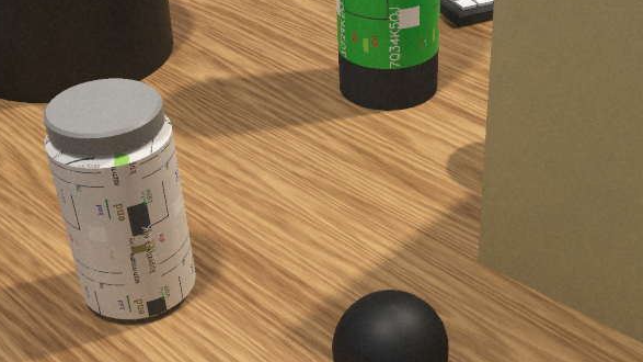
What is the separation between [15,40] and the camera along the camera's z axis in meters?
0.834

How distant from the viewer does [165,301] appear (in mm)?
621

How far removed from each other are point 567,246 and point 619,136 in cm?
9.2

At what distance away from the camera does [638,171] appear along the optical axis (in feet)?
1.745

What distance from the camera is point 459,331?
0.603 m

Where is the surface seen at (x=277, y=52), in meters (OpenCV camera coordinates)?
(-0.041, -0.123, 0.934)

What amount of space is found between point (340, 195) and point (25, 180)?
246 millimetres

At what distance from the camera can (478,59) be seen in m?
0.905

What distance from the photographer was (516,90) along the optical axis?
1.864ft

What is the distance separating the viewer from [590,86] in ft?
1.736

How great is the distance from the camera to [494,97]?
22.93 inches

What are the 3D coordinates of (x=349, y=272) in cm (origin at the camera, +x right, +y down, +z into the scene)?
(1.9, 6.2, 65.6)

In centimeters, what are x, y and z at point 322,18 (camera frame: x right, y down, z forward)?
(0.2, -16.5, 99.3)

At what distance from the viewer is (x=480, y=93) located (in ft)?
2.794
